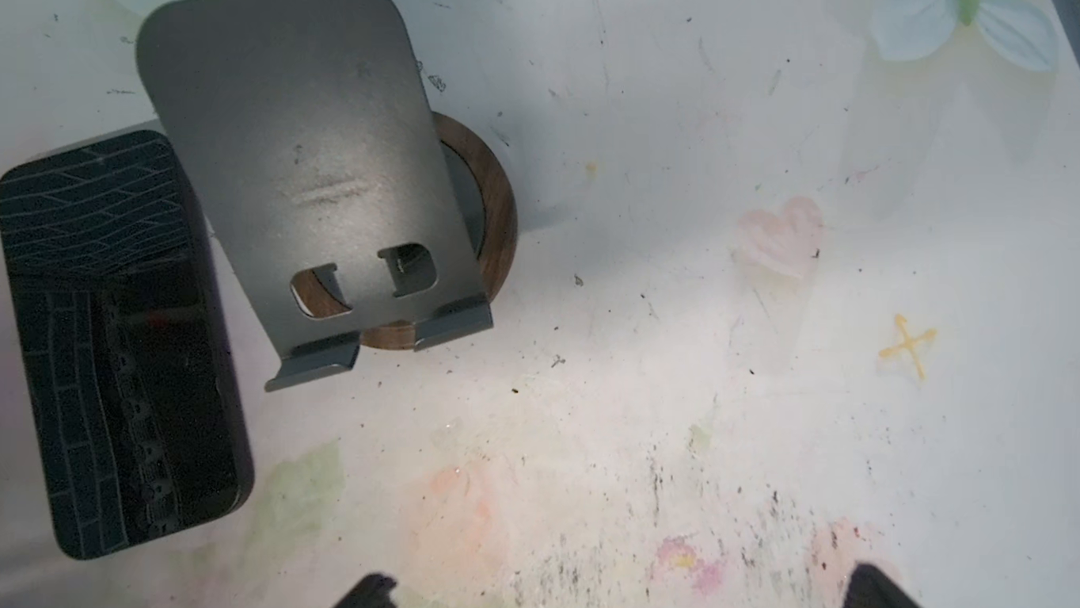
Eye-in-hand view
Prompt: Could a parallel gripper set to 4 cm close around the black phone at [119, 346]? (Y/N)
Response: N

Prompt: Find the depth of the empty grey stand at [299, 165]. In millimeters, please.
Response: approx. 154 mm

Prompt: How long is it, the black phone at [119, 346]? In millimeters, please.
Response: approx. 149 mm

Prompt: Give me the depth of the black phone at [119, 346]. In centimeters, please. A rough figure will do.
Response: approx. 21 cm

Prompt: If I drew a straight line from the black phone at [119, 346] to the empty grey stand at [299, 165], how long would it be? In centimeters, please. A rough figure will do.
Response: approx. 13 cm

